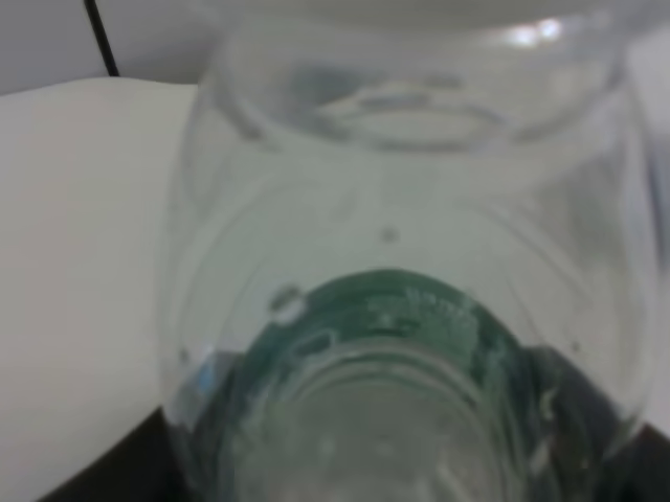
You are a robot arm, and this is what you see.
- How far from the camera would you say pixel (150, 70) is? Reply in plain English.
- I'd say 10.5 inches.
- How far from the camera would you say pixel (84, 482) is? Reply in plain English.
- I'd say 3.2 inches.
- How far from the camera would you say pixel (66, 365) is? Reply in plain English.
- I'd say 5.7 inches.
